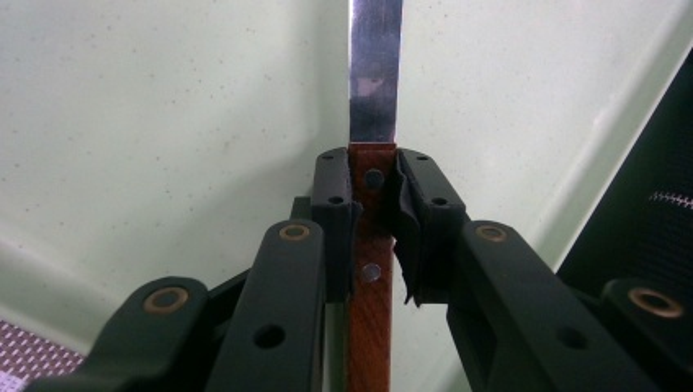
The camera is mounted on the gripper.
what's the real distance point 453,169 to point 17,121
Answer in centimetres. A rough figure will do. 13 centimetres
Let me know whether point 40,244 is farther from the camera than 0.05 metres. Yes
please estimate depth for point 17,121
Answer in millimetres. 82 millimetres
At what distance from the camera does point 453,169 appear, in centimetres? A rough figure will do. 14 centimetres
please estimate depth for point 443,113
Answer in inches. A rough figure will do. 5 inches
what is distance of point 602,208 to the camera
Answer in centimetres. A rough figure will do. 18 centimetres
